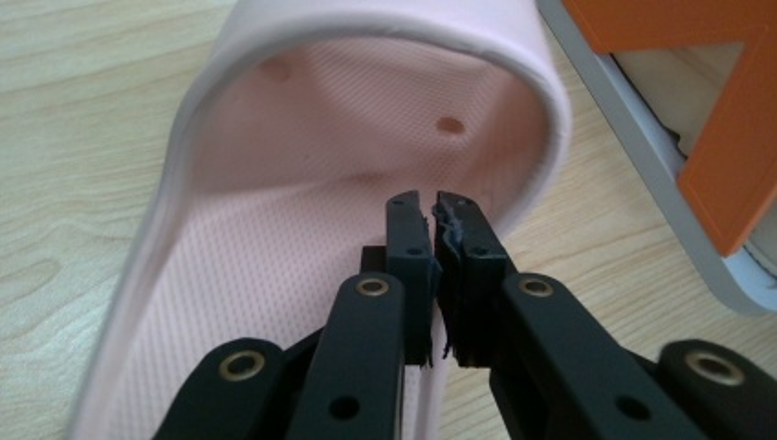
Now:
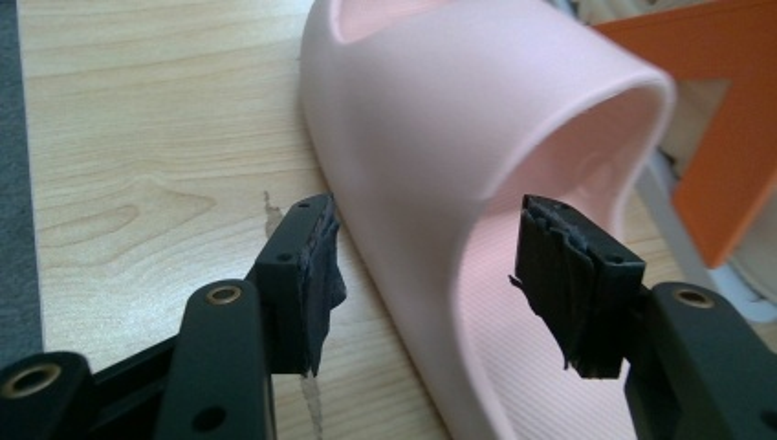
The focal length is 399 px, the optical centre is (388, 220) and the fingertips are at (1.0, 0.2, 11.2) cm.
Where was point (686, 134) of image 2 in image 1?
[691, 107]
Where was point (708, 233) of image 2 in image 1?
[722, 217]
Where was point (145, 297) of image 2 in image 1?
[75, 370]
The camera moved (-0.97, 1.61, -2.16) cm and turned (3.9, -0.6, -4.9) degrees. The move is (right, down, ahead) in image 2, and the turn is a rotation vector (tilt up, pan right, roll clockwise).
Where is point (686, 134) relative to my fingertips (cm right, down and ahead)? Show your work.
Same point in image 1: (691, 107)
Lens distortion: small
Corrected for the turn = (691, 107) rotated by (-3.9, 0.6, 4.9) degrees = (701, 161)
Shift in y = 161 - 134 = 27 px
Pixels from centre = 161 - 220 = -59 px
Depth = (focal length * move down - pixels from centre * move ahead) / shift = (399 * 1.61 - (-59) * (-2.16)) / 27 = (642.39 - 127.44) / 27 = 514.95 / 27 = 19.1 cm
Right of the camera = (x - centre x) * depth / focal length = (686 - 388) * 19.1 / 399 = 14.3 cm
Down from the camera = (y - centre y) * depth / focal length = (134 - 220) * 19.1 / 399 = -4.1 cm
Offset = (right, down, depth) - fingertips = (14.3, -4.1, 19.1) - (1.0, 0.2, 11.2) = (13.3, -4.3, 7.9) cm
Would the fingertips close on that exact spot? no
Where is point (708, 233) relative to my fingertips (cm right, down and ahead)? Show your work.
Same point in image 1: (722, 217)
Lens distortion: small
Corrected for the turn = (722, 217) rotated by (-3.9, 0.6, 4.9) degrees = (728, 273)
Shift in y = 273 - 233 = 40 px
Pixels from centre = 273 - 220 = 53 px
Depth = (focal length * move down - pixels from centre * move ahead) / shift = (399 * 1.61 - 53 * (-2.16)) / 40 = (642.39 - (-114.48)) / 40 = 756.87 / 40 = 18.9 cm
Right of the camera = (x - centre x) * depth / focal length = (708 - 388) * 18.9 / 399 = 15.2 cm
Down from the camera = (y - centre y) * depth / focal length = (233 - 220) * 18.9 / 399 = 0.6 cm
Offset = (right, down, depth) - fingertips = (15.2, 0.6, 18.9) - (1.0, 0.2, 11.2) = (14.2, 0.4, 7.7) cm
Would the fingertips close on that exact spot? no
